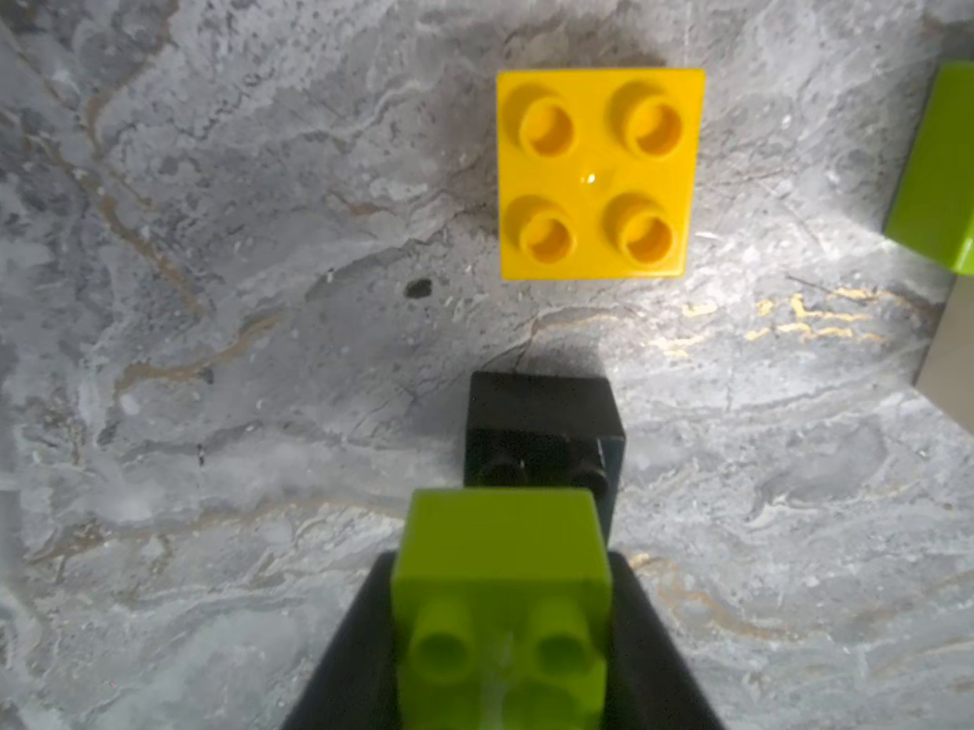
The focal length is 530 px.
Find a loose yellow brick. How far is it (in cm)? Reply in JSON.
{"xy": [596, 173], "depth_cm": 8.5}
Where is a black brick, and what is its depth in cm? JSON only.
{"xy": [541, 440], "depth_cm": 10.6}
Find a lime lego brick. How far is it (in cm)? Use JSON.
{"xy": [502, 625], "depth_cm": 7.5}
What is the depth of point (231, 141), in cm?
10.3
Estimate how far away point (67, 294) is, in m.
0.11
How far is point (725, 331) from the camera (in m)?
0.12
